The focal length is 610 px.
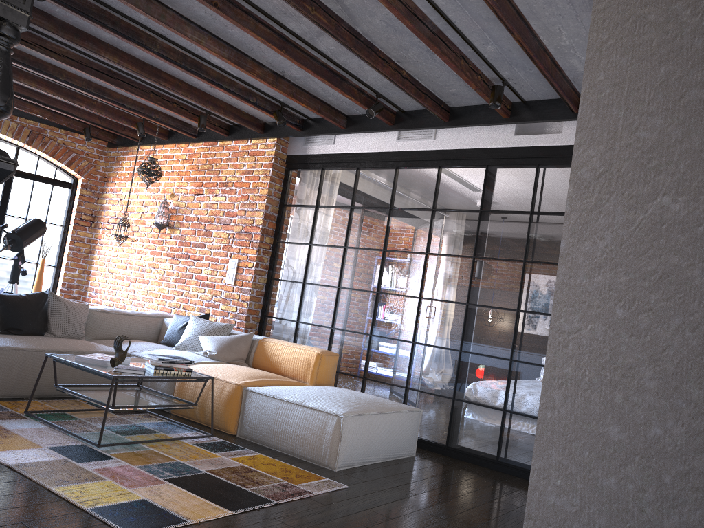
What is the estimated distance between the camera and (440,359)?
16.0ft

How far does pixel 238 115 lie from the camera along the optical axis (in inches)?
229

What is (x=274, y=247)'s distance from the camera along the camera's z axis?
6104mm

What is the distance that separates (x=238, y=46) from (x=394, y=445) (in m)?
3.03

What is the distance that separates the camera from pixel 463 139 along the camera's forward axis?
198 inches

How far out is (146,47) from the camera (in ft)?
14.4

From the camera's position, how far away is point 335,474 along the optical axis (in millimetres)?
3661

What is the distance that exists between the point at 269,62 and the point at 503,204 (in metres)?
2.10

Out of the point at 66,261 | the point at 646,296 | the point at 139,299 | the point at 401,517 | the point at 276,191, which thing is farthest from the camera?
the point at 66,261

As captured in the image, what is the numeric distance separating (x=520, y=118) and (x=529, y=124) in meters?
0.32

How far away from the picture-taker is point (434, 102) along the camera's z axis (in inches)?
184

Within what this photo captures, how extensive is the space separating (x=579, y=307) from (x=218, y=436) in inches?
153

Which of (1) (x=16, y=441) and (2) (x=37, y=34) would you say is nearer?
(1) (x=16, y=441)

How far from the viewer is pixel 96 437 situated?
360 centimetres

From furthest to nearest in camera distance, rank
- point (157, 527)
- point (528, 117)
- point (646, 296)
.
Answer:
1. point (528, 117)
2. point (157, 527)
3. point (646, 296)

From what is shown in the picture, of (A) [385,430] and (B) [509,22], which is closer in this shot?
(B) [509,22]

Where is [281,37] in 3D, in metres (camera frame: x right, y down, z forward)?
(-0.47, -1.52, 4.03)

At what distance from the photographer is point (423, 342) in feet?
16.4

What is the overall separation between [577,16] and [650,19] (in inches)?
118

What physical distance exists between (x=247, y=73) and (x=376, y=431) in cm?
274

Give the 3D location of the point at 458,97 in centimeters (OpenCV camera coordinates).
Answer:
(81, -131, 467)

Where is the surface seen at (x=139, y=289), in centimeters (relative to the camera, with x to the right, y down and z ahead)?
(-242, 25, 697)

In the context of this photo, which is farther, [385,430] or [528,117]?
[528,117]
